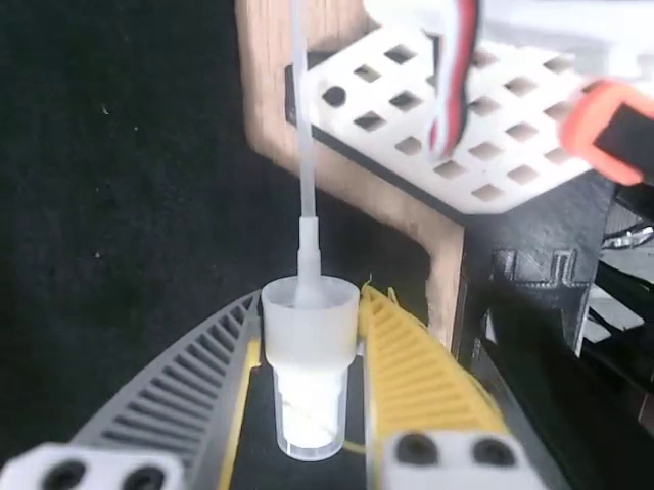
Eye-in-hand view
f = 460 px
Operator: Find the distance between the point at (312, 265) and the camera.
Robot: 11.6 centimeters.
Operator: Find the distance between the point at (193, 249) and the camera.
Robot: 14.2 centimeters.
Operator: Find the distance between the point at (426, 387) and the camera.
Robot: 9.5 centimeters.
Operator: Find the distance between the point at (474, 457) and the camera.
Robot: 7.6 centimeters.
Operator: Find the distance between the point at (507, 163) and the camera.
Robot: 11.5 centimeters.
